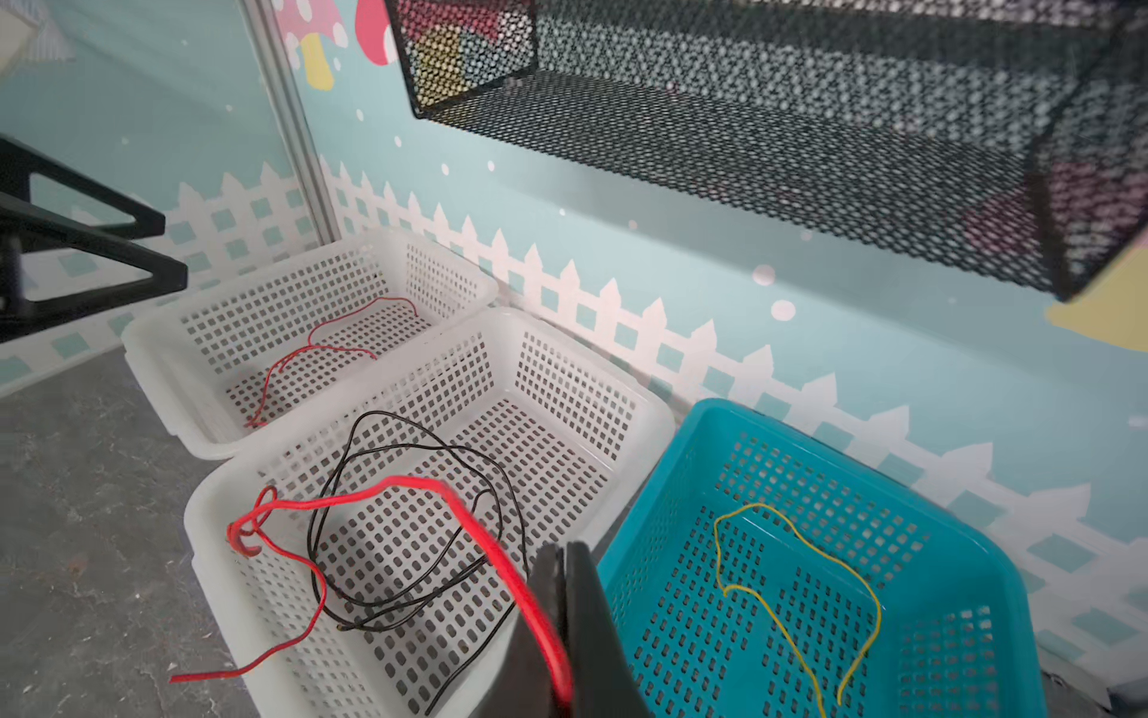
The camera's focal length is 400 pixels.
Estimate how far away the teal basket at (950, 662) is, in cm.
32.4
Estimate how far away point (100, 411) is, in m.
0.484
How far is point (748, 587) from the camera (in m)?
0.391
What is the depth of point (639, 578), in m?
0.353
